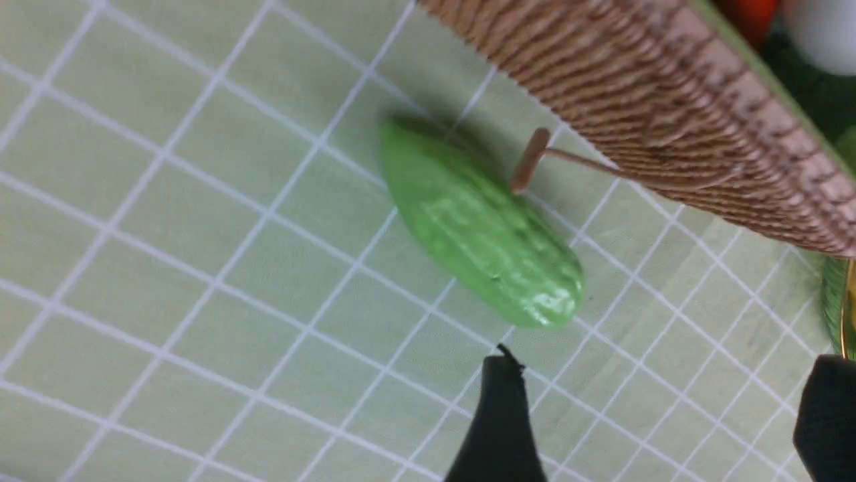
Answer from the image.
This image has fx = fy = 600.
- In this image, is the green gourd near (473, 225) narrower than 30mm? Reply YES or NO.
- NO
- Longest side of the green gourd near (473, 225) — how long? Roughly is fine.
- At full length, the green gourd near (473, 225) measures close to 113mm.
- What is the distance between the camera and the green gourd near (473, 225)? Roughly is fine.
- From where the picture was taken, the green gourd near (473, 225) is about 239mm away.
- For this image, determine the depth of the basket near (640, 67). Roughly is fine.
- The distance from the camera to the basket near (640, 67) is 182mm.
